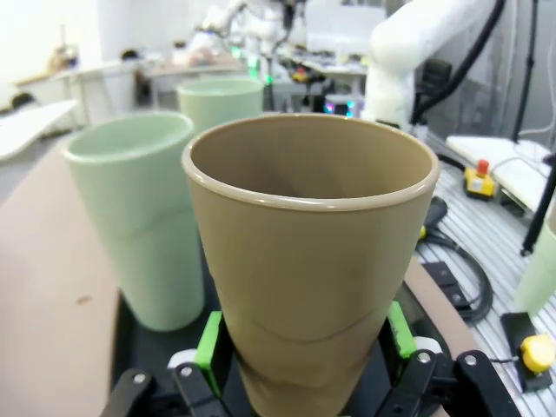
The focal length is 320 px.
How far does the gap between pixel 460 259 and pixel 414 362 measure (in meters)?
0.545

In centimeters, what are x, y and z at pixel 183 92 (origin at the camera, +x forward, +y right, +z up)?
(27.6, -8.8, 11.5)

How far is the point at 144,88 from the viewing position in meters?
4.073

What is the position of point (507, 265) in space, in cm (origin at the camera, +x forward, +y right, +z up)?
(52.4, 47.2, -10.4)

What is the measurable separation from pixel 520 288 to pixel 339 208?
57.2 centimetres

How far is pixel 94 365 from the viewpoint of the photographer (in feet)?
0.689

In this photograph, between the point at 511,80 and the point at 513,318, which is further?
the point at 511,80

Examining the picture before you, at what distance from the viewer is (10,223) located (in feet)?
1.188

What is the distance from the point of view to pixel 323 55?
88.43 inches

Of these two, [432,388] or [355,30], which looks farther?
[355,30]

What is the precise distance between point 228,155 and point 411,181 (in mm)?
70

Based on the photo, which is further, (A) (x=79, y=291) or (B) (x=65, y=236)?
(B) (x=65, y=236)

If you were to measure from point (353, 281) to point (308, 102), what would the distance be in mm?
2340

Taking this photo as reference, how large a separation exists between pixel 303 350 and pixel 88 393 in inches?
7.93

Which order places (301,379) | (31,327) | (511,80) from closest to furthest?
(301,379), (31,327), (511,80)

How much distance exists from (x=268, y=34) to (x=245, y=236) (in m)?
2.074

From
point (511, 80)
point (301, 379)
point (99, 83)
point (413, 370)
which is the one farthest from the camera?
point (99, 83)

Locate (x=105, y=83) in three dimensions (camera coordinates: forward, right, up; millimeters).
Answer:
(2917, -1866, 1421)

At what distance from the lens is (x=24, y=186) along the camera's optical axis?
45.9cm

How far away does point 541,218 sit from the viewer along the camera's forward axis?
0.397 meters

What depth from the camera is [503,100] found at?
7.596 ft

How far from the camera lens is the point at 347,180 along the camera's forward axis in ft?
0.449

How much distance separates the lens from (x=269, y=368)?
115mm
